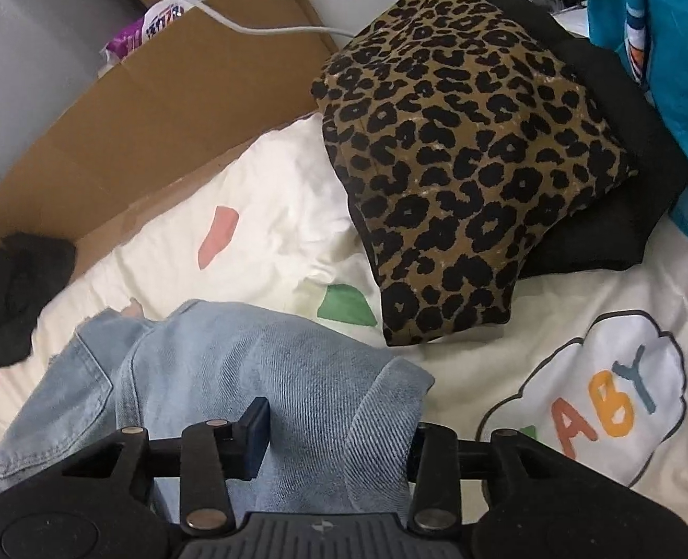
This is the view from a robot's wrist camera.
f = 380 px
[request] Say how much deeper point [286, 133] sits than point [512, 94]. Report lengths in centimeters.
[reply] Depth difference is 21.1 cm.
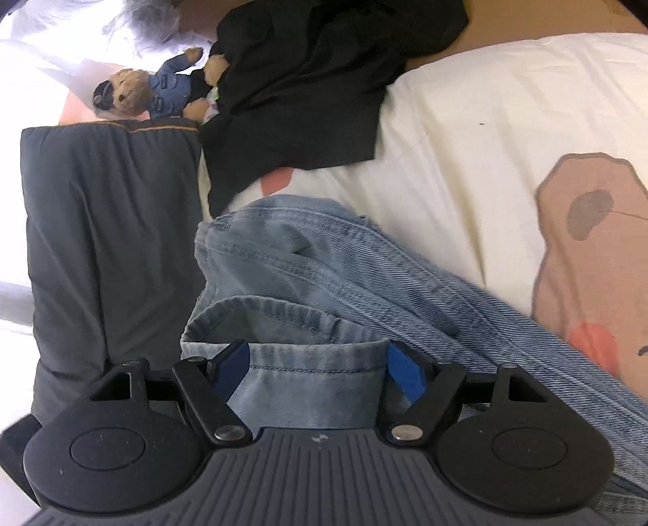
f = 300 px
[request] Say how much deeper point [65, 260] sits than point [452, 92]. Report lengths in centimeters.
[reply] Depth difference is 21.9 cm.
